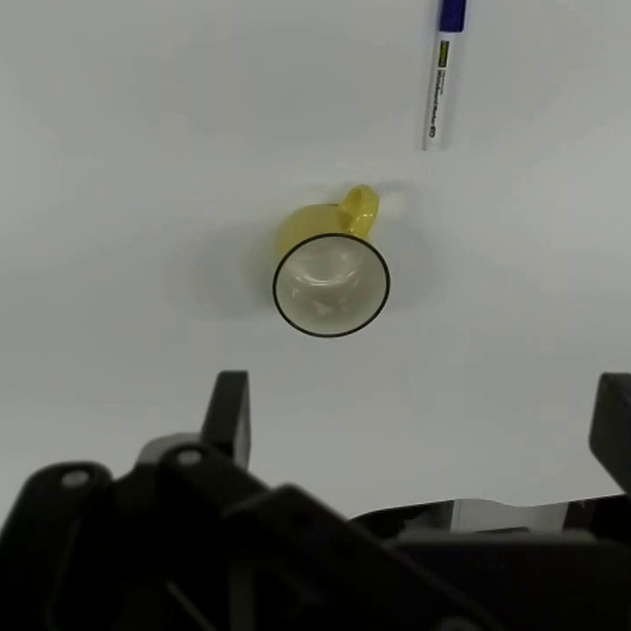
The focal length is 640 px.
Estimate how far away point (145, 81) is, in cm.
51.9
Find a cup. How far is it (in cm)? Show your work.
Location: (330, 274)
Endpoints: (319, 205), (339, 336)
Size in the image = sqrt((339 - 319)^2 + (336 - 205)^2) = 133 px
True size: about 11.5 cm
Distance = focal length * true size / size in the image = 640 * 11.5 / 133 = 55.3 cm
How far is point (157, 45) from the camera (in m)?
0.51
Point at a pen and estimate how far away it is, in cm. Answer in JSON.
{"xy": [443, 67], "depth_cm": 51.6}
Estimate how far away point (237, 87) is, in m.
0.53
